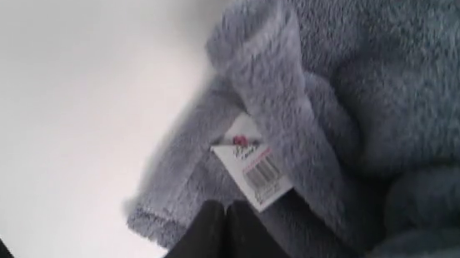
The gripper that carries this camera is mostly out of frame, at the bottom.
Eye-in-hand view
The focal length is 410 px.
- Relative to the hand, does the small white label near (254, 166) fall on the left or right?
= right
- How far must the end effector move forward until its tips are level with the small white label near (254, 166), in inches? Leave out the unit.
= 3.3
